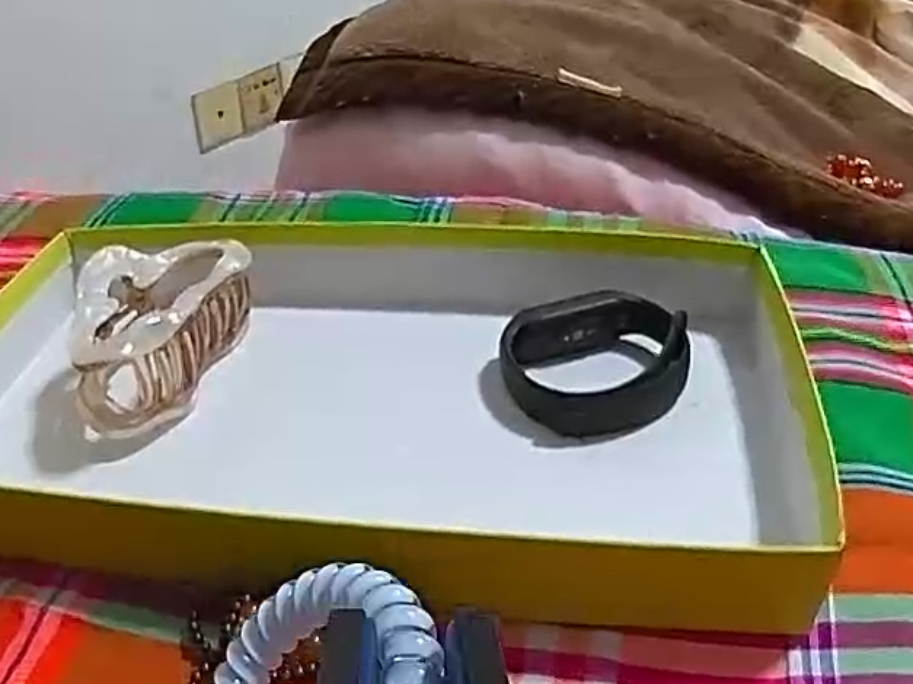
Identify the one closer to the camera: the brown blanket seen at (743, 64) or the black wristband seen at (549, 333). The black wristband
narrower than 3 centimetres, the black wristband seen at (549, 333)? No
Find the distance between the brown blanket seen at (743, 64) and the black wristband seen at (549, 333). ~38.4 centimetres
